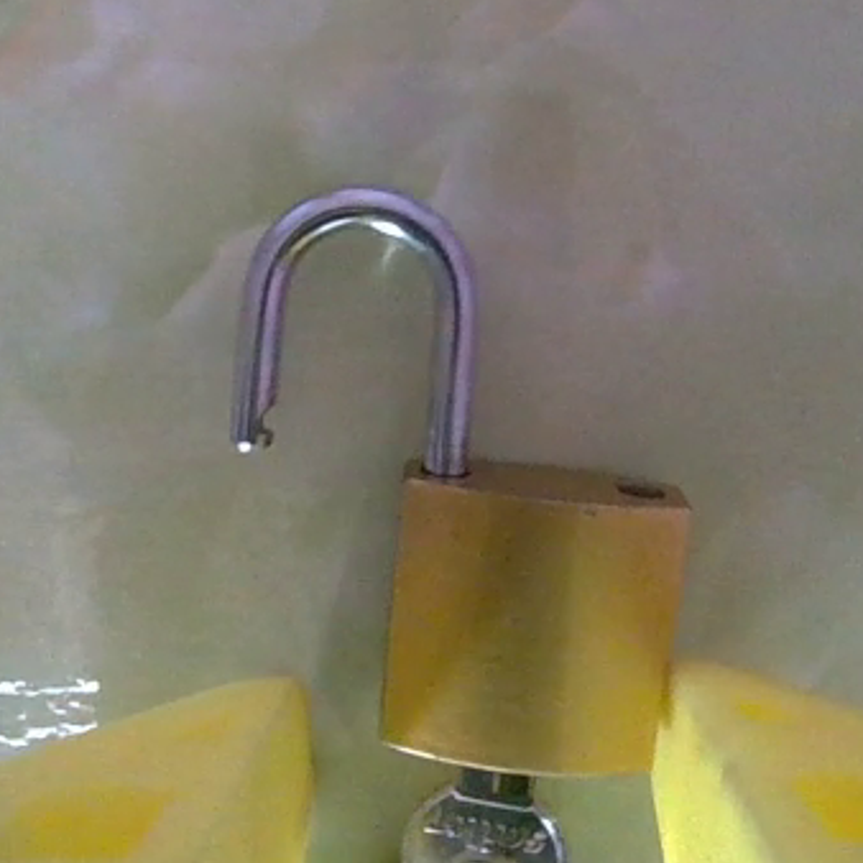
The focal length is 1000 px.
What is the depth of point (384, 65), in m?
0.088
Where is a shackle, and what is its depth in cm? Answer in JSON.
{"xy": [407, 220], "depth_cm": 8.9}
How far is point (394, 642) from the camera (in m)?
0.087
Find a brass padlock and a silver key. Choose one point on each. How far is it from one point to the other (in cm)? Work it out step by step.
Brass padlock: pixel (537, 588), depth ≈ 8.4 cm
Silver key: pixel (486, 859), depth ≈ 9.6 cm
Difference in the image plane ≈ 3.0 cm
Depth difference = 9.6 - 8.4 = 1.2 cm
Distance = √(difference in the image plane² + depth difference²) = √(3.0² + 1.2²) = 3.2 cm
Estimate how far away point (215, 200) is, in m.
0.089
